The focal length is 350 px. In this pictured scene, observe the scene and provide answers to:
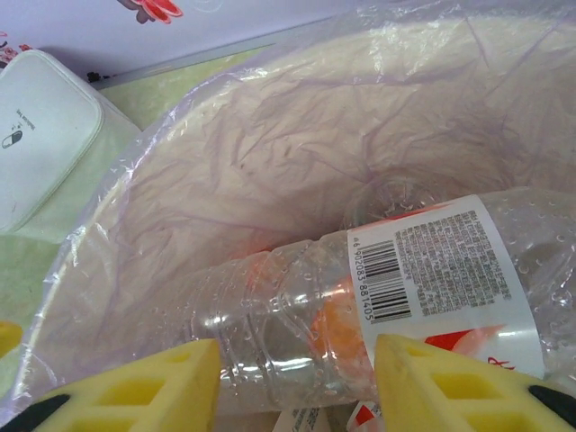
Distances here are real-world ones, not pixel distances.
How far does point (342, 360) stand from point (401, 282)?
0.03 m

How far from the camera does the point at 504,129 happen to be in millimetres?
150

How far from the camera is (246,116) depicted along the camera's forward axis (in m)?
0.15

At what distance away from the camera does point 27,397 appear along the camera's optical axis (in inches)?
4.84

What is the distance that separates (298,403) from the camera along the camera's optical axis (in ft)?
0.44

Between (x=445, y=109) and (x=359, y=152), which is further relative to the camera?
(x=359, y=152)

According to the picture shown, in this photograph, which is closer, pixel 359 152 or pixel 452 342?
pixel 452 342

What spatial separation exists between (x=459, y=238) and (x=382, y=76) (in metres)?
0.07

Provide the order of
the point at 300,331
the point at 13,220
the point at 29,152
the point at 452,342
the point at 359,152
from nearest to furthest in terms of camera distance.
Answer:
the point at 452,342 → the point at 300,331 → the point at 359,152 → the point at 13,220 → the point at 29,152

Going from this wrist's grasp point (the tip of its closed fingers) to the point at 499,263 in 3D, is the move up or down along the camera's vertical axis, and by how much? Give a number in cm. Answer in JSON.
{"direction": "up", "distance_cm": 2.2}

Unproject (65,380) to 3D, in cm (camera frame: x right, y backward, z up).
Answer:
(-8.6, -13.2, -6.2)

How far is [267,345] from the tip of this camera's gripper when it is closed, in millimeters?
41

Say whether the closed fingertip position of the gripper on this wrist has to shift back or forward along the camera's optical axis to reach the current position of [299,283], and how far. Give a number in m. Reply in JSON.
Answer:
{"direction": "forward", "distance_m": 0.038}

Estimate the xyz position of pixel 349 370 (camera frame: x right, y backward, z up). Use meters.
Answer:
(0.020, -0.118, -0.052)

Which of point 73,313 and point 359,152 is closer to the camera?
point 73,313

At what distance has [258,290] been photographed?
0.14m

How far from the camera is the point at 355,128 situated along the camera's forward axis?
175 mm

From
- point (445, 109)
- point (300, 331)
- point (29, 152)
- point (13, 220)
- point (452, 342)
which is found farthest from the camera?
point (29, 152)

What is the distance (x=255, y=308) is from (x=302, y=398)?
0.124ft

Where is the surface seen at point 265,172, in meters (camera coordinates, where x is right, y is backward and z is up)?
(-0.013, -0.183, 0.023)

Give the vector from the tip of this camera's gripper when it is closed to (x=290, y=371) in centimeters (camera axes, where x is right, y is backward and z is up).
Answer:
(-0.2, -3.5, -2.0)

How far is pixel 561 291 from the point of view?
10.2cm

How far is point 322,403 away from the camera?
130mm

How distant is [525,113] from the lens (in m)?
0.14

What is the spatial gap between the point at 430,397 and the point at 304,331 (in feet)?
0.23

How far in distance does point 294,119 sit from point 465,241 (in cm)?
9.2

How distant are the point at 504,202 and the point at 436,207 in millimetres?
21
